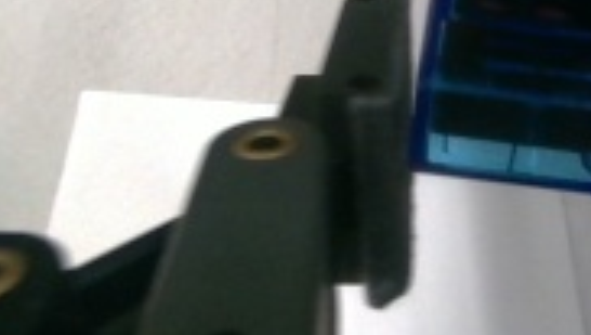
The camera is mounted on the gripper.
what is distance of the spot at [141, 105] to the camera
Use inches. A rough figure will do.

9 inches from the camera.

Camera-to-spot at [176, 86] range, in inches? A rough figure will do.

Roughly 9 inches.

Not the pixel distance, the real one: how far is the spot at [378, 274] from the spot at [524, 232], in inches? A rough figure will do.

Best guess: 5 inches.

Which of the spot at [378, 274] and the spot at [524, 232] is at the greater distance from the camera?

I think the spot at [524, 232].

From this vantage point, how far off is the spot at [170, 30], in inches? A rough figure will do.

About 9 inches.

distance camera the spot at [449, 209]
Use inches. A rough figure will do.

8 inches or so.

